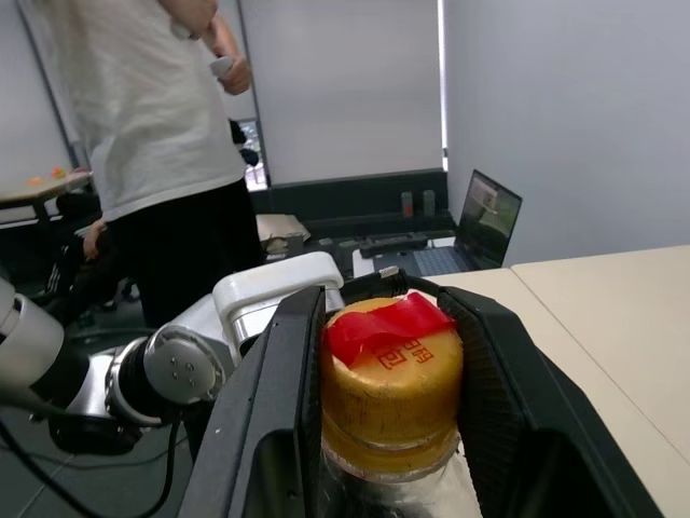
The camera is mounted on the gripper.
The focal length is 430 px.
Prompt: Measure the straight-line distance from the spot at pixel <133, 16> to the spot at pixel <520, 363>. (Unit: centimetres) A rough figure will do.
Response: 105 centimetres

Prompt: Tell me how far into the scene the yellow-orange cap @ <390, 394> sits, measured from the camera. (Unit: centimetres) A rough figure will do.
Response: 8 centimetres

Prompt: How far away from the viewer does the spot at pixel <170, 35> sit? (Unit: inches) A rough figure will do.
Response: 35 inches

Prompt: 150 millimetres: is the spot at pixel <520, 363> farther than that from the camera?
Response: Nope

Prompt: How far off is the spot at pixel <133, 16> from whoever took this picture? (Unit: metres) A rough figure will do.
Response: 0.86 metres

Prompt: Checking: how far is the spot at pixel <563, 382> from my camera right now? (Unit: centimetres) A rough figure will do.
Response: 7 centimetres

